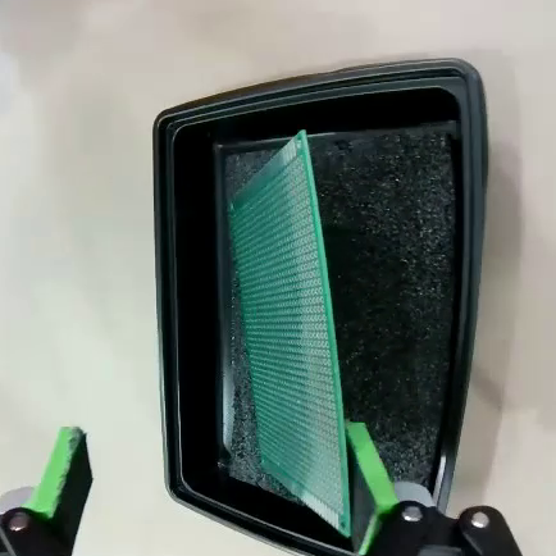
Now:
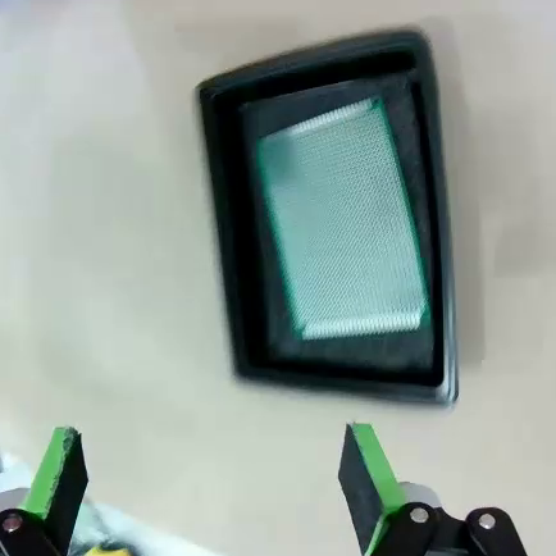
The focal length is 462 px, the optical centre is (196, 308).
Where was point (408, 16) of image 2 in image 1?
[456, 43]
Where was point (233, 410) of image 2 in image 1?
[178, 509]
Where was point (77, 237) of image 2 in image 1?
[31, 274]
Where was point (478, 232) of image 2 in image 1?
[512, 366]
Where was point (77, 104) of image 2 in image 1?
[43, 119]
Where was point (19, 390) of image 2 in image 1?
out of view
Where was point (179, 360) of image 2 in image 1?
[125, 439]
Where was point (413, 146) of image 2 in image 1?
[442, 236]
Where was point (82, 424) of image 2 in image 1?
[29, 473]
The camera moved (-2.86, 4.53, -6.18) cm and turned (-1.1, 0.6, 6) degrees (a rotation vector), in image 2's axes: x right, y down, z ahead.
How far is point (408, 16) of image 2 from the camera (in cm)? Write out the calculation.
In image 1: (456, 43)
Lens distortion: too large to triangulate
Depth by eye ≈ 19.5 cm
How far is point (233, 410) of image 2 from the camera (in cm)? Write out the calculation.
In image 1: (178, 509)
Lens distortion: too large to triangulate
Depth by eye ≈ 33.3 cm
